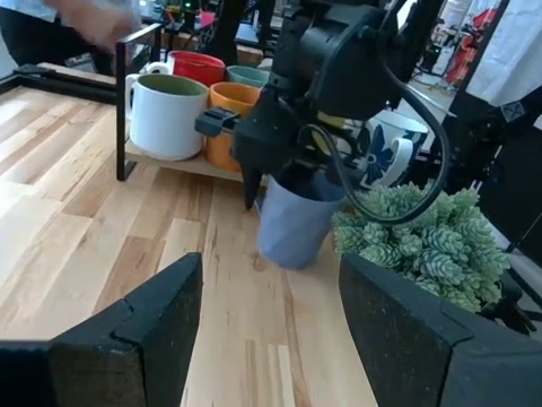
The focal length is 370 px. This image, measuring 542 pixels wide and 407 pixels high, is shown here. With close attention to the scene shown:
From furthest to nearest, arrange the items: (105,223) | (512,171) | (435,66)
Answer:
1. (435,66)
2. (512,171)
3. (105,223)

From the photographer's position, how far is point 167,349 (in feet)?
0.239

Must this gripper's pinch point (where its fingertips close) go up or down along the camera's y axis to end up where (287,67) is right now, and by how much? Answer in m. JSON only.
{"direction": "up", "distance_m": 0.142}

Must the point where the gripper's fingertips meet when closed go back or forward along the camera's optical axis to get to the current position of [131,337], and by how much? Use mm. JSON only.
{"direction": "back", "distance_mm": 51}

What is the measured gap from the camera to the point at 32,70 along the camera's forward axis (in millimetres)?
716

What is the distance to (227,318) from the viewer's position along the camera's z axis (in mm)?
343

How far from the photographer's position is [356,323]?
0.098 meters

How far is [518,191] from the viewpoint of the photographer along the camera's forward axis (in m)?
2.488

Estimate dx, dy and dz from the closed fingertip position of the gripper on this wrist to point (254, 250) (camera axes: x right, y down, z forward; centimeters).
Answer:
(-2.2, 3.6, 33.0)

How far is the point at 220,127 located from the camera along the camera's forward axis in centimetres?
37.8

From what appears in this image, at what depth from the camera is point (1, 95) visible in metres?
0.634

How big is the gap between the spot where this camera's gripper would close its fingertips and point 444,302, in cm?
4.7

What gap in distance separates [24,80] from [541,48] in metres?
2.804

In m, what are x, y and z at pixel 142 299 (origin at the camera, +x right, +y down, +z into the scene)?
(-0.026, 0.020, 0.073)

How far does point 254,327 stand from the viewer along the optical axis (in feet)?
1.124

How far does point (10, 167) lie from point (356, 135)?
48.1 centimetres

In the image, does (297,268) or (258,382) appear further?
(297,268)

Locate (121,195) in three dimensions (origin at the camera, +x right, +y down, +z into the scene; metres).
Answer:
(-0.197, -0.011, 0.464)

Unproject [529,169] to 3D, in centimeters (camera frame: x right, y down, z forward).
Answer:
(161.9, -21.6, 241.8)

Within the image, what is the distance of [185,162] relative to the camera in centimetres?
48.6

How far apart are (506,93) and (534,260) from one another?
43.83 inches

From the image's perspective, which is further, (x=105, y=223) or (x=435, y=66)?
(x=435, y=66)

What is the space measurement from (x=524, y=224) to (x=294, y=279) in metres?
2.582

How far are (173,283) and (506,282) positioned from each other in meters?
0.441

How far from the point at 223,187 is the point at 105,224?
0.623ft

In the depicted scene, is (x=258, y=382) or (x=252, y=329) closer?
(x=258, y=382)

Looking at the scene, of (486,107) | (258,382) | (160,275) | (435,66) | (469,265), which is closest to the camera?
(160,275)
